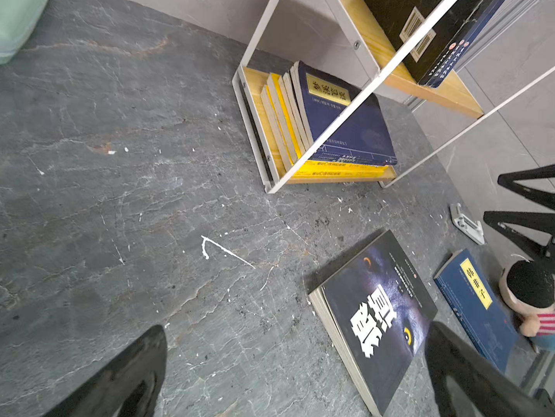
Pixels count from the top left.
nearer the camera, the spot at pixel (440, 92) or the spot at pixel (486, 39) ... the spot at pixel (440, 92)
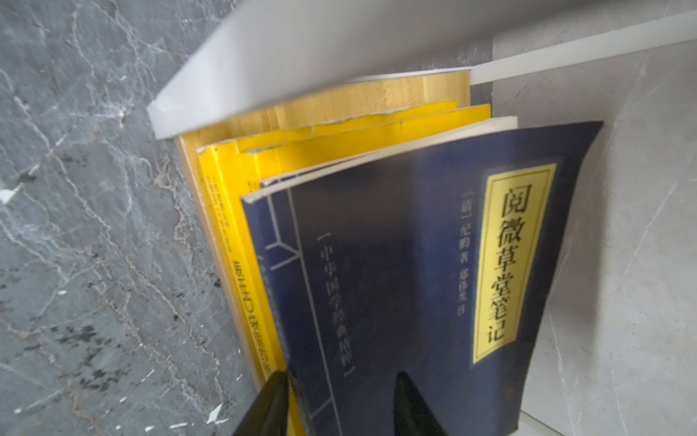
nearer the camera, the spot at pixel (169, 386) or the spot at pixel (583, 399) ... the spot at pixel (169, 386)
